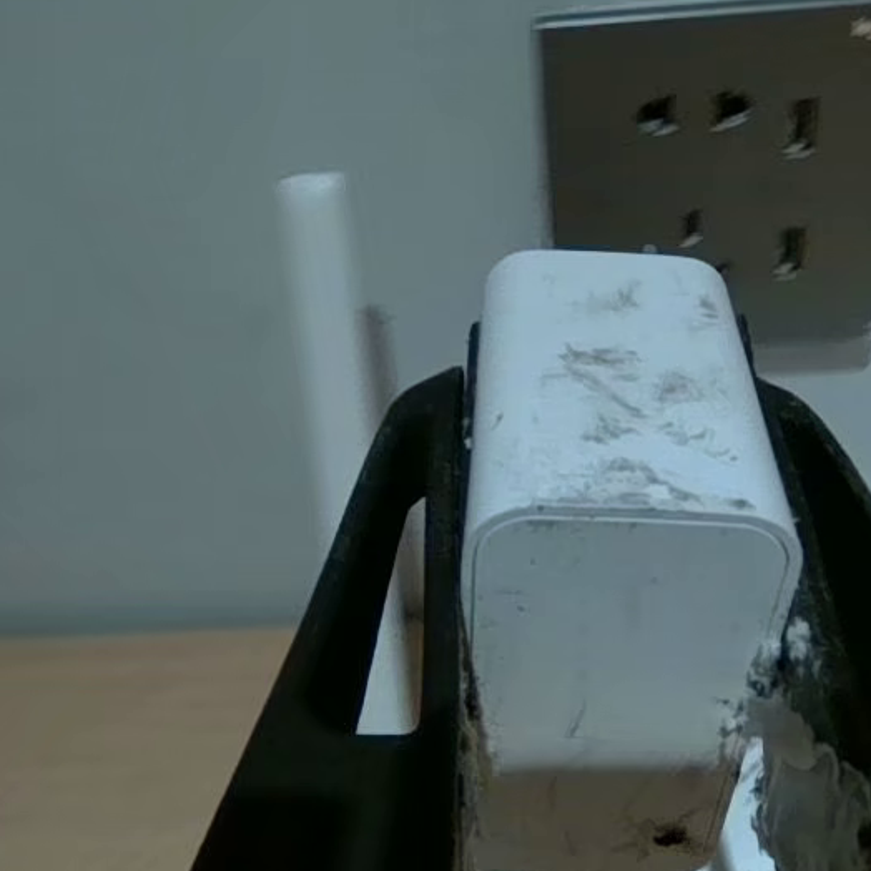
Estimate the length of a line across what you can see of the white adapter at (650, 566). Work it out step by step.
Real size ≈ 2.8 cm
Endpoints: (462, 566), (802, 566)
Apparent size = 802 − 462 = 340 px
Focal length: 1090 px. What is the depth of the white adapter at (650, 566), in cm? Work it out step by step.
Distance = focal length × real size / apparent size = 1090 × 2.8 / 340 = 9.0 cm
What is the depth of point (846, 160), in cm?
24.5
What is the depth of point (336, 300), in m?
0.234
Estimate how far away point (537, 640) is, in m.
0.094
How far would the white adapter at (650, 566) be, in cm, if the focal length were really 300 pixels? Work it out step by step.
Distance = focal length × real size / apparent size = 300 × 2.8 / 340 = 2.5 cm
